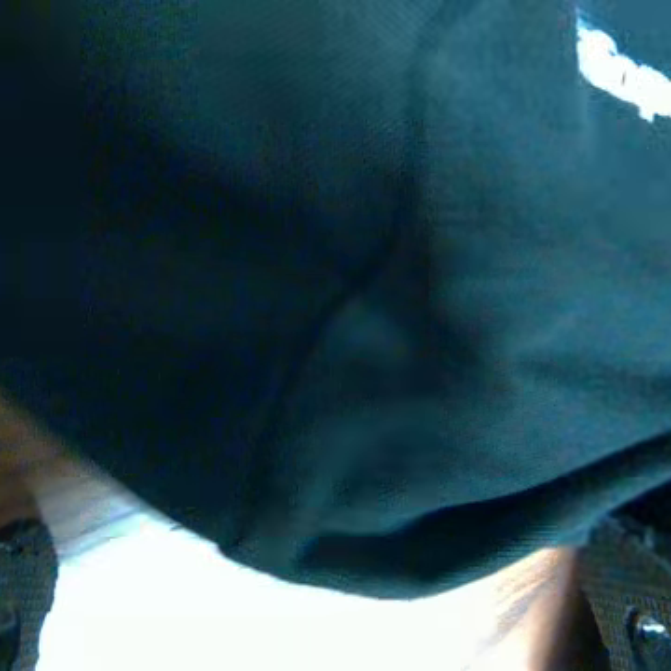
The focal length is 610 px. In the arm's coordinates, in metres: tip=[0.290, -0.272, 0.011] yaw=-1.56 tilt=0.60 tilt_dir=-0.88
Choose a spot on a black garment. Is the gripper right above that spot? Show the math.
Black garment: pixel (424, 314)
Spot straight below the gripper: (273, 512)
Offset right in the picture ≈ 0.033 m
Offset up in the picture ≈ 0.036 m
Picture right, in the arm's axes = (cos(yaw), sin(yaw)) = (cos(-1.56), sin(-1.56)) = (0.011, -1.000)
Picture up, in the arm's axes = (-sin(yaw), cos(yaw)) = (1.000, 0.011)
Move = offset right × picture right + offset up × picture up = 0.033 × (0.011, -1.000) + 0.036 × (1.000, 0.011) = (0.036, -0.033) m
New position = tip + move = (0.290, -0.272) + (0.036, -0.033) = (0.326, -0.305) m
Length of the move = √(0.036² + (-0.033)²) = 0.049 m
Lined up (within 0.02 m)? 0.049 ≥ 0.02, so no
